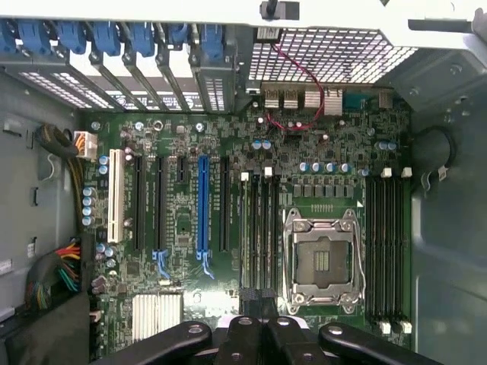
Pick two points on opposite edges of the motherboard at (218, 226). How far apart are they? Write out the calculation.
Physical span ≈ 32.1 cm
Edges: (85, 230), (409, 221)
Span in the image = sqrt((409 - 85)^2 + (230 - 221)^2) = 324 px
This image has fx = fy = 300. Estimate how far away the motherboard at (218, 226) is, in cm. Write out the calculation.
Depth = focal length * physical span / span in the image = 300 * 32.1 / 324 = 29.7 cm
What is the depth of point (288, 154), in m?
0.298
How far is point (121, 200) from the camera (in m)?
0.283
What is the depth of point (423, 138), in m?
0.284
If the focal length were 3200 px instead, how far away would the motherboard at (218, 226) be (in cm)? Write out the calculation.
Depth = focal length * physical span / span in the image = 3200 * 32.1 / 324 = 317.0 cm
